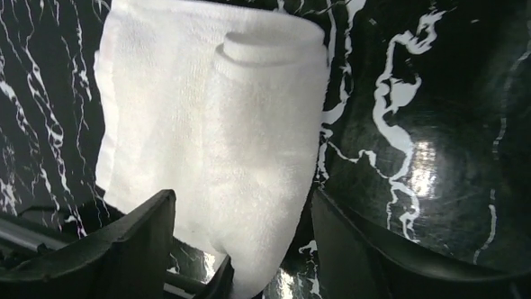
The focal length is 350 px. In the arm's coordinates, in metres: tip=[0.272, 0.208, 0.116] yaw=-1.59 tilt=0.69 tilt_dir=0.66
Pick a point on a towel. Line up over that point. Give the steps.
Towel: pixel (182, 136)
Spot straight below the gripper: (315, 134)
Gap right in the image ≈ -0.095 m
Gap up in the image ≈ -0.009 m
Image right, in the arm's axes = (cos(yaw), sin(yaw)) = (cos(-1.59), sin(-1.59)) = (-0.019, -1.000)
Image up, in the arm's axes = (-sin(yaw), cos(yaw)) = (1.000, -0.019)
Move = gap right × image right + gap up × image up = -0.095 × (-0.019, -1.000) + (-0.009) × (1.000, -0.019) = (-0.007, 0.095) m
New position = tip + move = (0.272, 0.208) + (-0.007, 0.095) = (0.265, 0.303) m
Length of the move = √((-0.007)² + 0.095²) = 0.095 m
Already lined up (within 0.02 m)? 0.095 ≥ 0.02, so no
